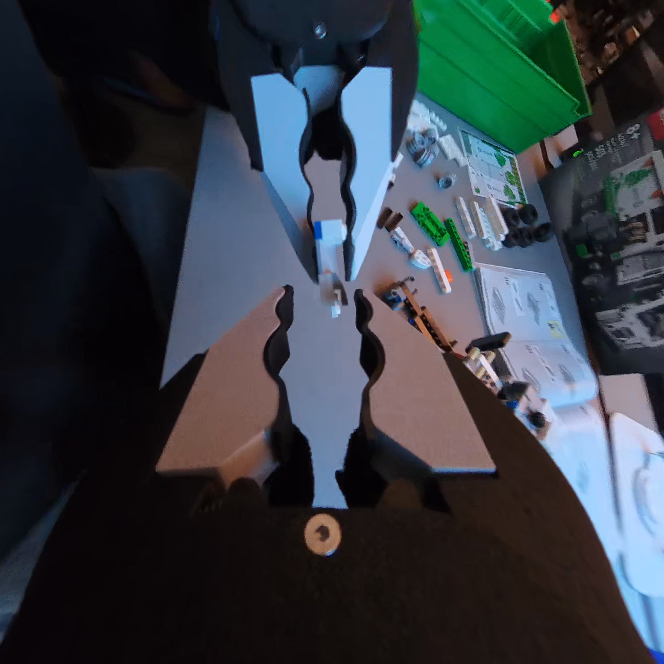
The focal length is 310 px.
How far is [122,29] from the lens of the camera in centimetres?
23.3

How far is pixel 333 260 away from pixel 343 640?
12.9 cm

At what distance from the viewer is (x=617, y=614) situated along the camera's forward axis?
4.6cm

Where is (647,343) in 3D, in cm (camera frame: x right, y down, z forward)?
(44.4, 1.6, 44.0)

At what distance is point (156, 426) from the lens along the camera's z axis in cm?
7.2

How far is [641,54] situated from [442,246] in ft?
5.66

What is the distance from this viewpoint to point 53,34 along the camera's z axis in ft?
0.79

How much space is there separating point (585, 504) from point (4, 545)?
1.838 feet

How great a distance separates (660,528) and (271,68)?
0.71 m

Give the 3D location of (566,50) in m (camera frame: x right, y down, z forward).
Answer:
(0.378, -0.457, 0.490)

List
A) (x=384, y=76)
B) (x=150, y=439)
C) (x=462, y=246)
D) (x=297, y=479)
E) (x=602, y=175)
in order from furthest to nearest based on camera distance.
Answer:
(x=602, y=175) → (x=462, y=246) → (x=297, y=479) → (x=384, y=76) → (x=150, y=439)

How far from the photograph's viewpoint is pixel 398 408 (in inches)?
3.05

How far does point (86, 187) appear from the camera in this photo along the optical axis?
21.9 centimetres

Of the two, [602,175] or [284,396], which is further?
[602,175]

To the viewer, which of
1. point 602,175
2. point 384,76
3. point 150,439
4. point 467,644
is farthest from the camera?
point 602,175

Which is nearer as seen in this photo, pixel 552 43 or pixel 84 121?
pixel 552 43

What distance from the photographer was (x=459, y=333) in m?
0.35

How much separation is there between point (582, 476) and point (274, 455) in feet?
1.57

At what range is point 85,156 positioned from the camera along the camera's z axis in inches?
32.54

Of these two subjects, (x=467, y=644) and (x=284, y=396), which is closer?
(x=467, y=644)

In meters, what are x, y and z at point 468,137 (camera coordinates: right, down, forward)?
(0.207, -0.299, 0.464)

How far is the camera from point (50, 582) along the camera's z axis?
0.05 metres

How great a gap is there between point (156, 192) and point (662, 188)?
26.04 inches
